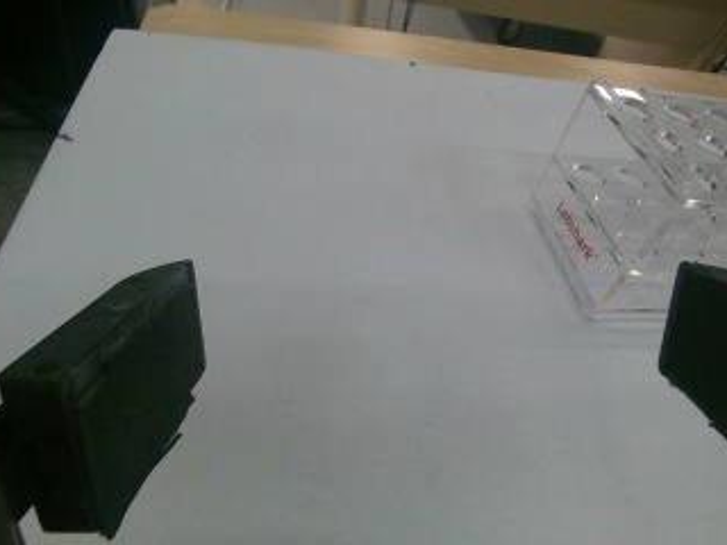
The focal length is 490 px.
Operator: Check which of pixel (326, 482) and pixel (553, 146) is farther from the camera.
Robot: pixel (553, 146)
Operator: Does the camera see pixel (514, 185) from a shorter distance than pixel (691, 212)?
Robot: No.
Operator: Which is nearer to us in this shot, pixel (462, 244) or pixel (312, 37)?
Robot: pixel (462, 244)
Operator: How far does the camera sit from pixel (212, 328)? (in millimetres) Leave out the unit.
Robot: 184
Operator: Using depth, how far is pixel (553, 146) from pixel (462, 244)? (in millimetres) Leave out the unit.
Robot: 128
Operator: If you stretched a string from pixel (212, 328) straight to pixel (691, 212), how long would it be? (in millimetres) Leave out the unit.
Robot: 180
